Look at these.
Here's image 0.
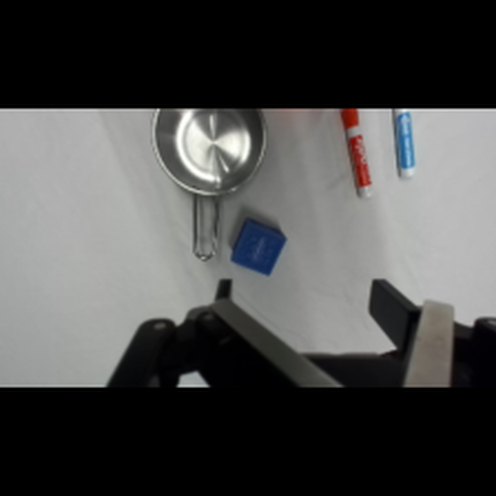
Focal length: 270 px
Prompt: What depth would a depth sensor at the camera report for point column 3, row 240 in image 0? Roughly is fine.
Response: Depth: 38 cm.

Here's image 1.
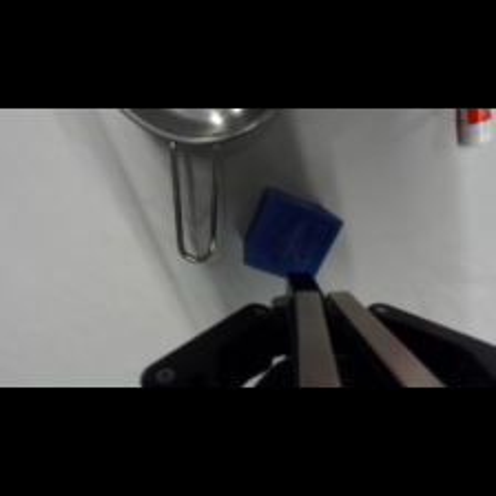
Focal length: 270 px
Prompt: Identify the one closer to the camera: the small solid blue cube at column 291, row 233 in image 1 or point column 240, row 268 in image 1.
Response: The small solid blue cube at column 291, row 233 in image 1, it seems.

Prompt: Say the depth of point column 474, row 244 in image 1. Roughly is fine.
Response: About 25 cm.

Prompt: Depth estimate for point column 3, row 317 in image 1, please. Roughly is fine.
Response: The depth is 27 cm.

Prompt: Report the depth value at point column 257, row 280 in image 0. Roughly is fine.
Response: Approximately 41 cm.

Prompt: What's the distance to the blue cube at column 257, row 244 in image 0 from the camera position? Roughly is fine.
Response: About 35 cm.

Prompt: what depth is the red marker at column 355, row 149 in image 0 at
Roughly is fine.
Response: I'd say 35 cm.

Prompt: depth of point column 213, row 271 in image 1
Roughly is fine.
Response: Around 25 cm.

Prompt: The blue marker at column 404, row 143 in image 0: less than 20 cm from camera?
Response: No.

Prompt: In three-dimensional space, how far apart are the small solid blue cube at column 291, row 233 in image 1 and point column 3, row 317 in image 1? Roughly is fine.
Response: They're about 30 cm apart.

